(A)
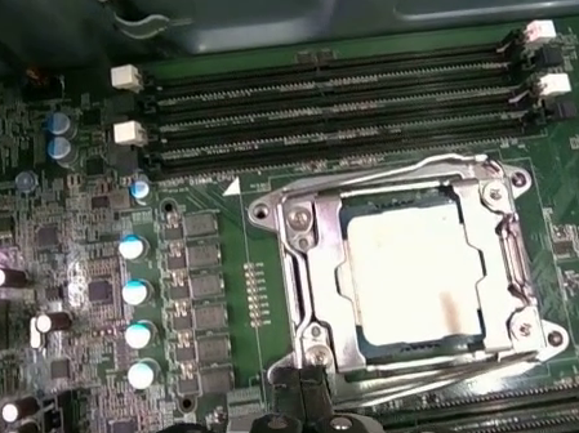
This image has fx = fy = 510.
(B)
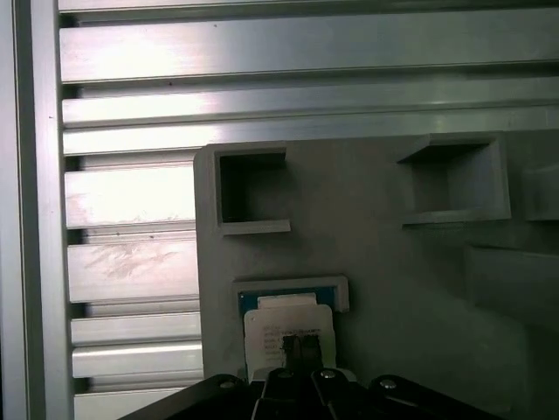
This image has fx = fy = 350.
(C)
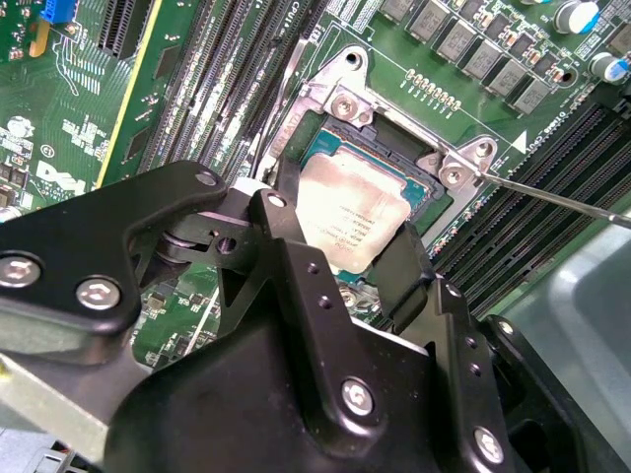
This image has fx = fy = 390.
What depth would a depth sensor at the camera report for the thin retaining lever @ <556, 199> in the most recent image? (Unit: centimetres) Seen from the camera, the thin retaining lever @ <556, 199> in the most recent image lies at a depth of 11.1 cm.
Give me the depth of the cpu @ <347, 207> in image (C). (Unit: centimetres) The camera is separated from the cpu @ <347, 207> in image (C) by 14.2 cm.
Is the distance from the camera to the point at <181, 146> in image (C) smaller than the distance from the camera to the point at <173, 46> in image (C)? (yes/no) No.
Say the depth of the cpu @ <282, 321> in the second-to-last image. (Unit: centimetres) The camera sees the cpu @ <282, 321> in the second-to-last image at a depth of 16.6 cm.
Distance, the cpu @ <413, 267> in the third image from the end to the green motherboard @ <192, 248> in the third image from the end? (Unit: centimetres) A straight line from the cpu @ <413, 267> in the third image from the end to the green motherboard @ <192, 248> in the third image from the end would be 7.4 cm long.
